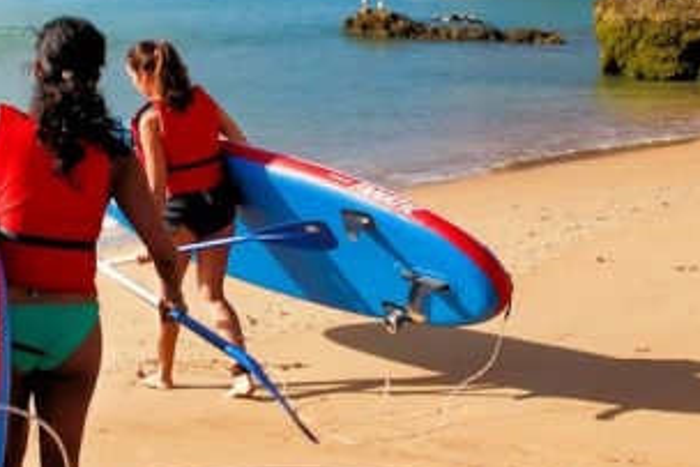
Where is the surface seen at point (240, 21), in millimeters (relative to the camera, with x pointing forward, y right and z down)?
(35919, -3154, -6128)

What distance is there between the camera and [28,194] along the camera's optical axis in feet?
10.3

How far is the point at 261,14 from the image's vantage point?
1514 inches

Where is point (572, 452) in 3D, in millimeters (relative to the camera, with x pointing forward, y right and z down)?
(4767, 787, 780)

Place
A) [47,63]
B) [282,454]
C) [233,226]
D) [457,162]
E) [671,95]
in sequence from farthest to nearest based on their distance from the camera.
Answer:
[671,95]
[457,162]
[233,226]
[282,454]
[47,63]

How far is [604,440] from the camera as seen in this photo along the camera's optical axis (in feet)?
16.0

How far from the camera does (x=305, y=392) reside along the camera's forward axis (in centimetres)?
549

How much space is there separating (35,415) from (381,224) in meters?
2.78

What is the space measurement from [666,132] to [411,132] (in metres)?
2.88

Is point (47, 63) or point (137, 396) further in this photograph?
point (137, 396)

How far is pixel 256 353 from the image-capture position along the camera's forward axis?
6.01 meters

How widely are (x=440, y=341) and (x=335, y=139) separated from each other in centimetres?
874

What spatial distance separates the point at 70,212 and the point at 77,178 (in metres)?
0.09

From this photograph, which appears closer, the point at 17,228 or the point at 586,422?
the point at 17,228

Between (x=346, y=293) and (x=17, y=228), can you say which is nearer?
(x=17, y=228)

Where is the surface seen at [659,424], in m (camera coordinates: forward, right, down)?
(5.03, 1.15, 0.71)

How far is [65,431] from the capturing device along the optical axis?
3.28m

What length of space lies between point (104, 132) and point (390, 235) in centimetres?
270

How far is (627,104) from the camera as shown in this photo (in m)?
16.8

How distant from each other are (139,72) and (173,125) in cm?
29

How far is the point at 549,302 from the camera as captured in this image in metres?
6.84

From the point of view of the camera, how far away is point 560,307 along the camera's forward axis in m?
6.75

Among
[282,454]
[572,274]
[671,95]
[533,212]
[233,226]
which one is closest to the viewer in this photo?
[282,454]
